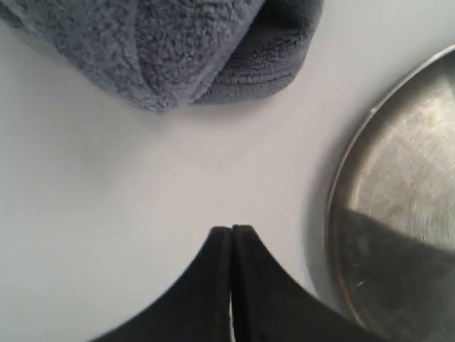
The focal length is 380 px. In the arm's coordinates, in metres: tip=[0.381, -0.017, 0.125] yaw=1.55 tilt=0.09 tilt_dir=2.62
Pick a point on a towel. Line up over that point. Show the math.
Towel: pixel (162, 54)
Going straight down, the gripper lands at: (220, 152)
Gap right in the picture ≈ -0.025 m
Gap up in the picture ≈ 0.064 m
Picture right, in the arm's axes = (cos(yaw), sin(yaw)) = (cos(1.55), sin(1.55)) = (0.021, 1.000)
Picture up, in the arm's axes = (-sin(yaw), cos(yaw)) = (-1.000, 0.021)
Move = gap right × picture right + gap up × picture up = -0.025 × (0.021, 1.000) + 0.064 × (-1.000, 0.021) = (-0.065, -0.024) m
Target = tip + move = (0.381, -0.017) + (-0.065, -0.024) = (0.316, -0.041) m
Distance to move = √((-0.065)² + (-0.024)²) = 0.069 m
Lined up before moving (within 0.02 m)? 0.069 ≥ 0.02, so no
